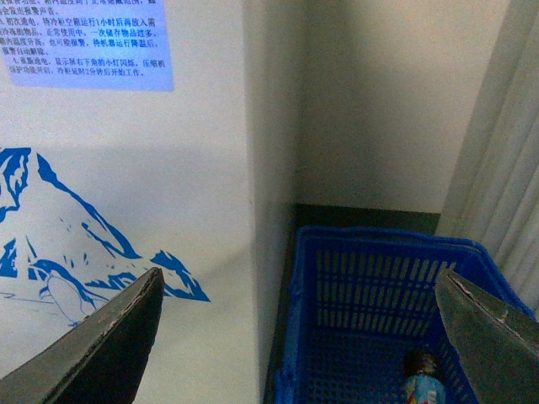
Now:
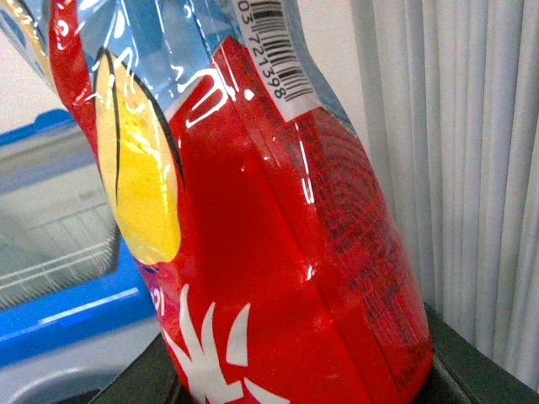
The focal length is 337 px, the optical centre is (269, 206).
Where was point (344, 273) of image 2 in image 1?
moved
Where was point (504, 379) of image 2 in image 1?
on the gripper
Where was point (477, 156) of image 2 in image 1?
out of view
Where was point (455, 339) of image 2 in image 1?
on the gripper
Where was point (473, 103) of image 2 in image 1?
out of view
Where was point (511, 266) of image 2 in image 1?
out of view
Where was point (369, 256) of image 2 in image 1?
moved
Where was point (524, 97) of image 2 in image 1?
out of view
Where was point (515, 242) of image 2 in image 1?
out of view
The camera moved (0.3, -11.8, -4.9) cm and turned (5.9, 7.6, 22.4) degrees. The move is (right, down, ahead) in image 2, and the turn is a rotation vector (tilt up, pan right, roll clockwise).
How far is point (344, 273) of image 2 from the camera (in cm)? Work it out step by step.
Match in image 1: it moved, so can't triangulate
Depth by eye ≈ 6.0 cm
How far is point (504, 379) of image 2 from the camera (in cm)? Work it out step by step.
Match in image 1: it moves with the camera, so can't triangulate
Depth by eye ≈ 6.2 cm
